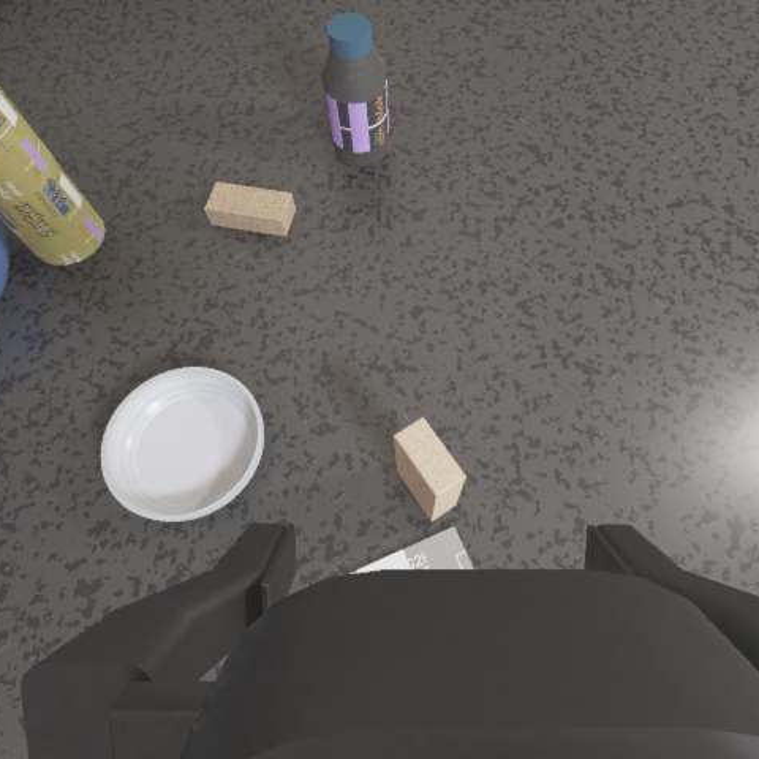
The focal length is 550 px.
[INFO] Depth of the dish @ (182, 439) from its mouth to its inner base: 1.8 cm
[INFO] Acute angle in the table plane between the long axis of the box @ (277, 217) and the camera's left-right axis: 12°
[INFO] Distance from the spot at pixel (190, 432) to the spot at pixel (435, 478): 17.7 cm
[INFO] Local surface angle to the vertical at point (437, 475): 90°
